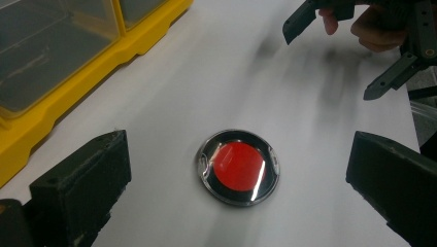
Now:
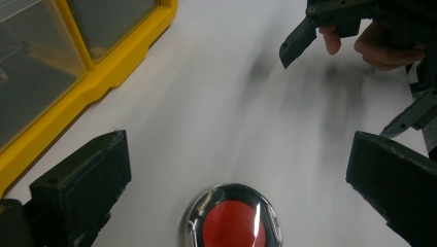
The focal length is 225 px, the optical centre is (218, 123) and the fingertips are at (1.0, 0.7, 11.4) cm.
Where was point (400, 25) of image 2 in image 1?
[387, 5]
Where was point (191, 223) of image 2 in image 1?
[203, 155]
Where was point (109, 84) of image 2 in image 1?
[137, 51]
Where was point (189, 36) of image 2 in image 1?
[203, 20]
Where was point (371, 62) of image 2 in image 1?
[366, 44]
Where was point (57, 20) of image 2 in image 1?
out of view
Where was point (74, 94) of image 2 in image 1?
[109, 53]
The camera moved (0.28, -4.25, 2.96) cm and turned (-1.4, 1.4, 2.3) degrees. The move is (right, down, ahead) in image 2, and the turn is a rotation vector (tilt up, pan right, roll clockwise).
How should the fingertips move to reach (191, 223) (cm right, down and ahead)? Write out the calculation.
In image 1: (203, 155)
Lens distortion: small
With the camera's turn undone = (203, 155) rotated by (1.4, -1.4, -2.3) degrees = (199, 150)
Disparity in y = 150 - 223 = -73 px
Pixels from centre = 150 - 123 = 27 px
Depth = (focal length * move down - pixels from centre * move ahead) / disparity = (225 * (-4.25) - 27 * 2.96) / (-73) = (-956.25 - 79.92) / (-73) = -1036.17 / (-73) = 14.2 cm
Right of the camera = (x - centre x) * depth / focal length = (191 - 218) * 14.2 / 225 = -1.7 cm
Down from the camera = (y - centre y) * depth / focal length = (223 - 123) * 14.2 / 225 = 6.3 cm
Offset = (right, down, depth) - fingertips = (-1.7, 6.3, 14.2) - (1.0, 0.7, 11.4) = (-2.7, 5.6, 2.8) cm
Between the fingers? no
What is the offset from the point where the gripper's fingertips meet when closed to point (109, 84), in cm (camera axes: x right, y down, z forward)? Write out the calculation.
In image 1: (137, 51)
Lens distortion: small
With the camera's turn undone = (137, 51) rotated by (1.4, -1.4, -2.3) degrees = (127, 48)
Disparity in y = 48 - 84 = -36 px
Pixels from centre = 48 - 123 = -75 px
Depth = (focal length * move down - pixels from centre * move ahead) / disparity = (225 * (-4.25) - (-75) * 2.96) / (-36) = (-956.25 - (-222)) / (-36) = -734.25 / (-36) = 20.4 cm
Right of the camera = (x - centre x) * depth / focal length = (109 - 218) * 20.4 / 225 = -9.9 cm
Down from the camera = (y - centre y) * depth / focal length = (84 - 123) * 20.4 / 225 = -3.5 cm
Offset = (right, down, depth) - fingertips = (-9.9, -3.5, 20.4) - (1.0, 0.7, 11.4) = (-10.9, -4.2, 9.0) cm
Between the fingers? no
